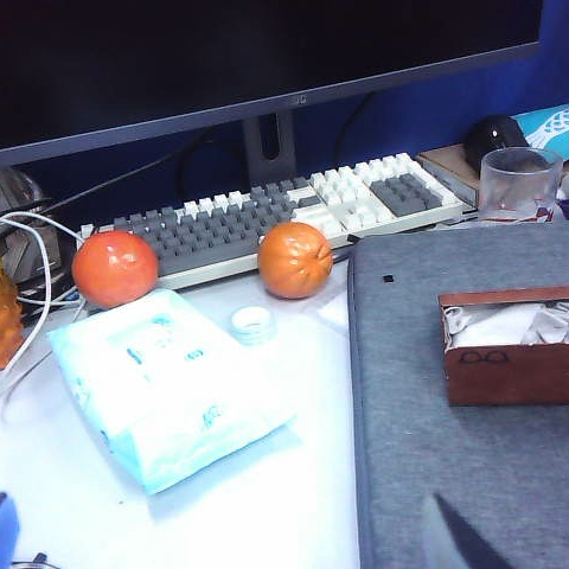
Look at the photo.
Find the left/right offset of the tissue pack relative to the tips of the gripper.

left 6.5 cm

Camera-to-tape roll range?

49.8 cm

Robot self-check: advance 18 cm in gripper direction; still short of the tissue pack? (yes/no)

yes

